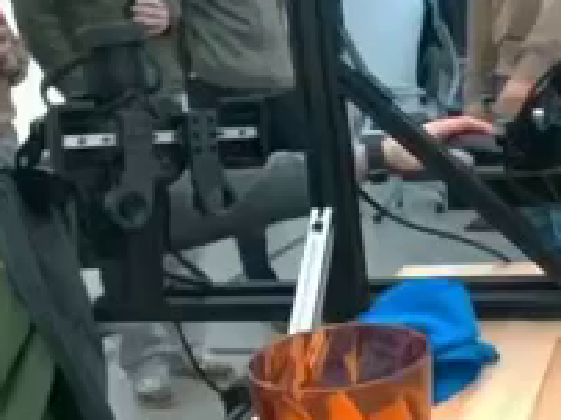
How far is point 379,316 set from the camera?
0.650 m

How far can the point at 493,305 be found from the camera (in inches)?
29.65

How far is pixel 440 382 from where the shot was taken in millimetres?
617

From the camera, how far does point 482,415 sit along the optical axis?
0.564m

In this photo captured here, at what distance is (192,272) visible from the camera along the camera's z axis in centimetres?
93.2

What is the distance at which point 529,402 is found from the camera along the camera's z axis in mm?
572
